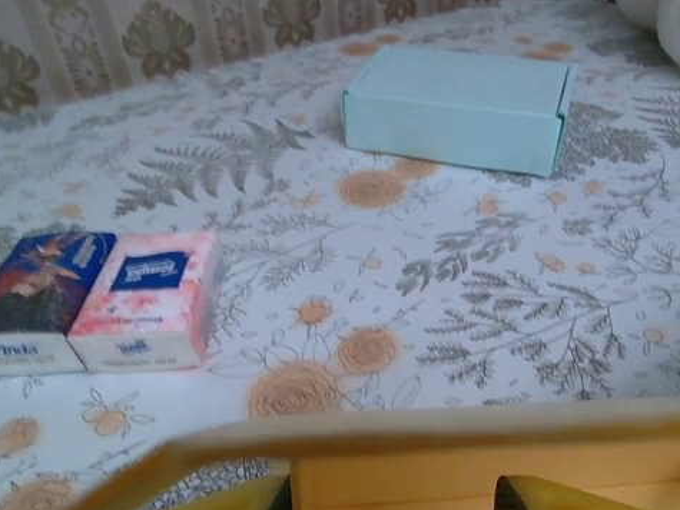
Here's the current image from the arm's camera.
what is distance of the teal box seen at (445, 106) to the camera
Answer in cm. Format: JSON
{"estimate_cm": 36.7}

